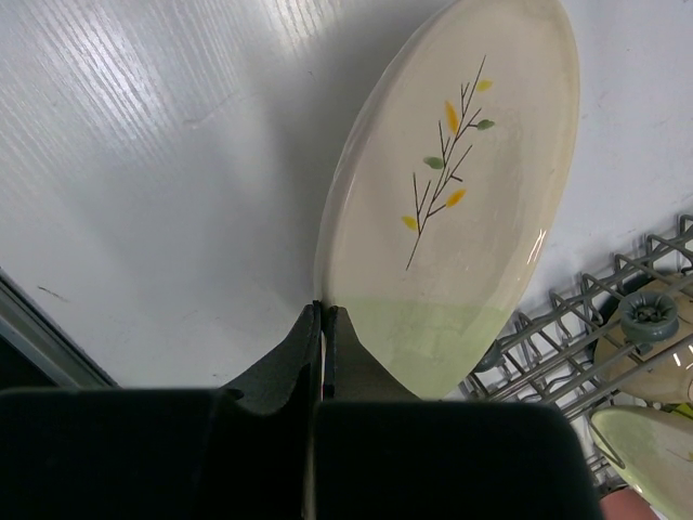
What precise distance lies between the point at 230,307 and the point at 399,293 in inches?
4.66

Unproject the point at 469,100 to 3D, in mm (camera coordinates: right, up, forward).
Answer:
(55, 71, 185)

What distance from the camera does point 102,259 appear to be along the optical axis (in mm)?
231

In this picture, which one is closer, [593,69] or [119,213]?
[119,213]

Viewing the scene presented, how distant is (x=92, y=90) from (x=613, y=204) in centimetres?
33.1

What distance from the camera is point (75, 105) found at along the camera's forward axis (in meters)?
0.194

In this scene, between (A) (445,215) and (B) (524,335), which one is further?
(B) (524,335)

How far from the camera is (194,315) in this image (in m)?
0.261

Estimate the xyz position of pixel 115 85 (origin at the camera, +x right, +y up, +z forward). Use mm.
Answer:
(-107, 82, 195)

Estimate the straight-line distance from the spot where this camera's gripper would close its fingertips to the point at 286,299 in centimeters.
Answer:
12.7

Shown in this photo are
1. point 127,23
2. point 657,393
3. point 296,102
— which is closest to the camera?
point 127,23

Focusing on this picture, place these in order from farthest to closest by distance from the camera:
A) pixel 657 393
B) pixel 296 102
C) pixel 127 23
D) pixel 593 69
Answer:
1. pixel 657 393
2. pixel 593 69
3. pixel 296 102
4. pixel 127 23

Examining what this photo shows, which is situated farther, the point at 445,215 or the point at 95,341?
the point at 95,341

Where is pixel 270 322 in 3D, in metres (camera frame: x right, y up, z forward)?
(-0.049, -0.039, 0.277)

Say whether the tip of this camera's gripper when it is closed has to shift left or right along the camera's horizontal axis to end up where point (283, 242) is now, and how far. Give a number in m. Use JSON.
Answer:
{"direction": "left", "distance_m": 0.031}

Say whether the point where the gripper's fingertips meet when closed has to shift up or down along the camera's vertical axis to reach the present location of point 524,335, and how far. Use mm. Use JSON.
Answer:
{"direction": "down", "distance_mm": 40}

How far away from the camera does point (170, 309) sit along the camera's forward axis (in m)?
0.255

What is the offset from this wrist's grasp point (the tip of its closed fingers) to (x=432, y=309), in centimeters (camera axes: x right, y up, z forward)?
(5.2, -0.7, 7.4)

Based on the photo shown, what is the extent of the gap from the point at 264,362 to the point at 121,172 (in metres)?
0.167

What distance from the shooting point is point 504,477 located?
0.030 metres

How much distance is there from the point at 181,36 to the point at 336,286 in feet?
0.447

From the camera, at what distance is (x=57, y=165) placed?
20.4cm

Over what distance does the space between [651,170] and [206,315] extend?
32.1cm

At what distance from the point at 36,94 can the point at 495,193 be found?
0.224 metres

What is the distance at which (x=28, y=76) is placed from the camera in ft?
0.608

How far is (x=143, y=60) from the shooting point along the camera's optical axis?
0.193 meters

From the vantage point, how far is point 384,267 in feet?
0.608
